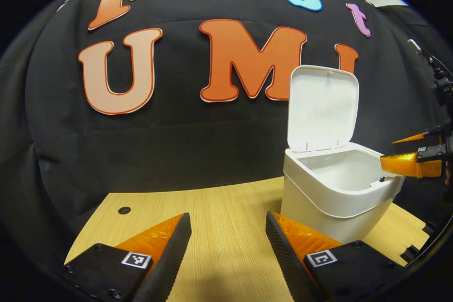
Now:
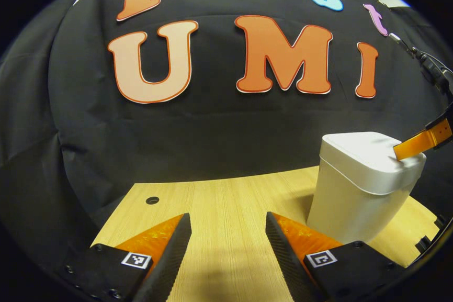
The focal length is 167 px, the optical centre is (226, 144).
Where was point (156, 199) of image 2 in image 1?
[128, 209]
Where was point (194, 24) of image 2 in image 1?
[158, 32]
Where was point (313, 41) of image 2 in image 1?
[284, 44]
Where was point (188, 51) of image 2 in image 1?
[151, 60]
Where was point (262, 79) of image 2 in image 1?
[228, 87]
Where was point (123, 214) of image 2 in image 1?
[97, 224]
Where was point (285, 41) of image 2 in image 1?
[253, 45]
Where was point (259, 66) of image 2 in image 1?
[224, 73]
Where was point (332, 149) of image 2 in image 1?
[296, 164]
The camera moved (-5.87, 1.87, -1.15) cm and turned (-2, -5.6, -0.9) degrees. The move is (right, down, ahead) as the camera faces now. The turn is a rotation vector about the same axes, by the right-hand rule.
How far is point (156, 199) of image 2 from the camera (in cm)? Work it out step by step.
Same point in image 1: (128, 209)
Lens distortion: too large to triangulate
Depth ≈ 52.3 cm
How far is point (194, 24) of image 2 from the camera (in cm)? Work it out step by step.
Same point in image 1: (158, 32)
Lens distortion: too large to triangulate
Depth ≈ 37.1 cm
